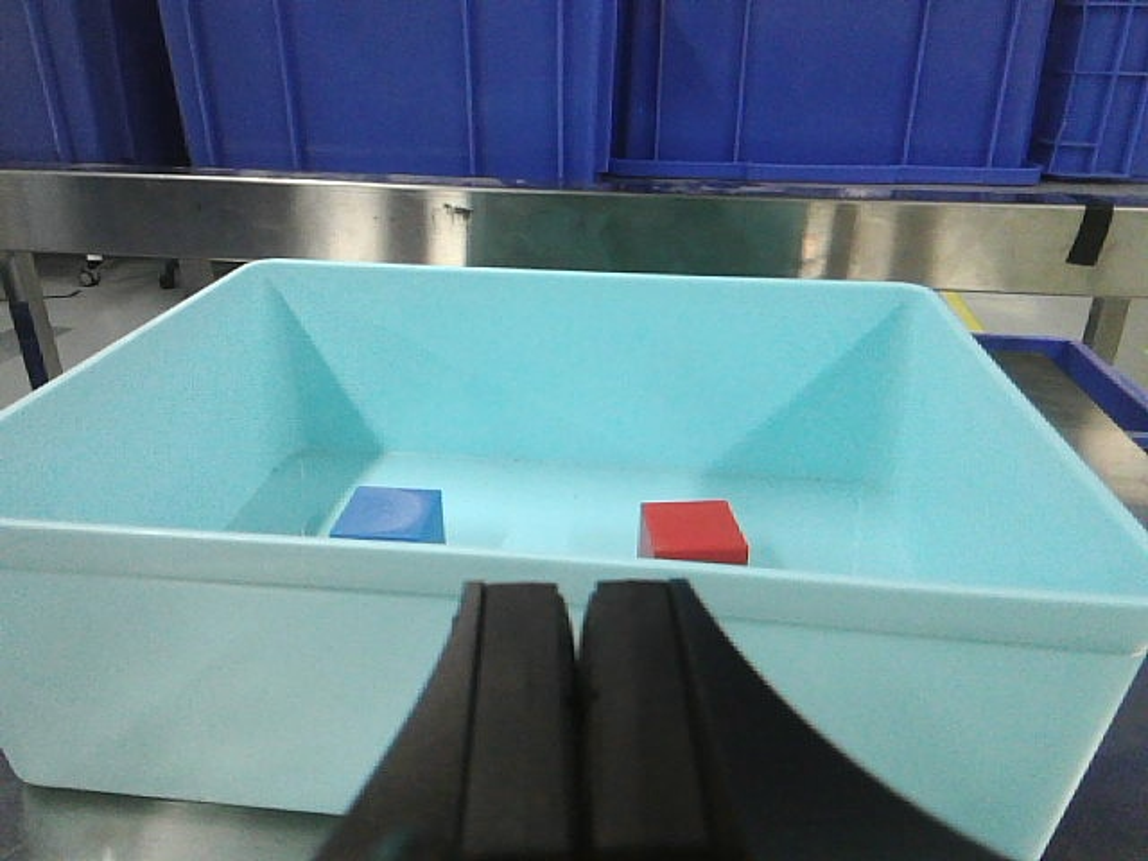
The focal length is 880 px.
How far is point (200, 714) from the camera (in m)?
0.25
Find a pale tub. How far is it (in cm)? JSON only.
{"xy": [180, 664], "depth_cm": 24.0}
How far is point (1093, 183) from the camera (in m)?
0.68
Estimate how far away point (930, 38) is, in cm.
66.7
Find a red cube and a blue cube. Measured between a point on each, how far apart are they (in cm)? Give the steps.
Red cube: at (691, 531), depth: about 32.2 cm
Blue cube: at (386, 513), depth: about 32.8 cm
Offset across the image: about 11.2 cm
Depth offset = 32.8 - 32.2 = 0.6 cm
Straight-line distance = sqrt(offset across the image^2 + depth offset^2) = sqrt(11.2^2 + 0.6^2) = 11.2 cm
